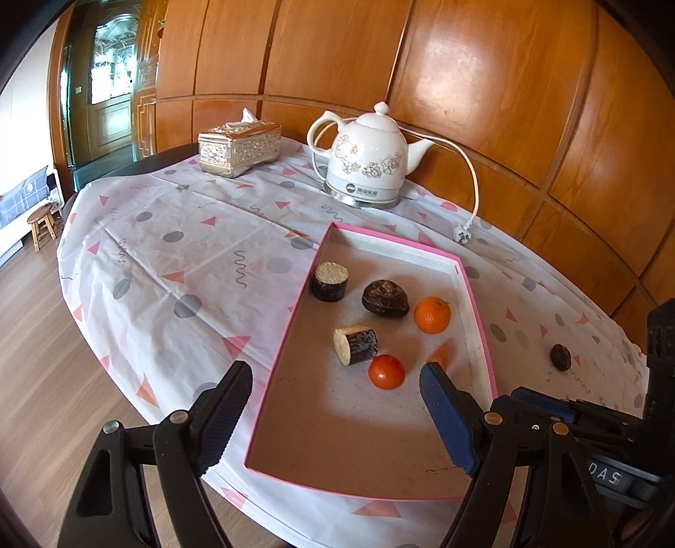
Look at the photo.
Q1. So which one is bigger in real life, the silver tissue box at (239, 145) or the tomato at (386, 371)?
A1. the silver tissue box

Q2. how far and which way, in camera directions (left/right, up/down, forward/back), is the dark round fruit at (385, 298) from the pink-rimmed tray at (460, 320)? In cm, please. Round it.
A2. left: 10 cm, up: 3 cm and back: 3 cm

Q3. Someone wants to drag the pink-rimmed tray at (460, 320) to the silver tissue box at (239, 145). Do they drag it right or left in the picture?
A3. left

Q4. Horizontal position check: is the tomato at (386, 371) right or left of the silver tissue box at (239, 145) in the image?
A4. right

Q5. When the pink-rimmed tray at (460, 320) is the comparison point, does the silver tissue box at (239, 145) sit farther from the camera or closer to it?
A5. farther

Q6. Someone wants to drag the white kettle to the silver tissue box at (239, 145). Do they drag it right or left in the picture?
A6. left

Q7. The pink-rimmed tray at (460, 320) is fixed. To meet it, should the tomato at (386, 371) go farther from the camera or closer to the camera? Reply with one of those two words.
A7. farther

Q8. If a person carried the white kettle to the dark round fruit at (385, 298), would they be moving it farther from the camera or closer to the camera?
A8. closer

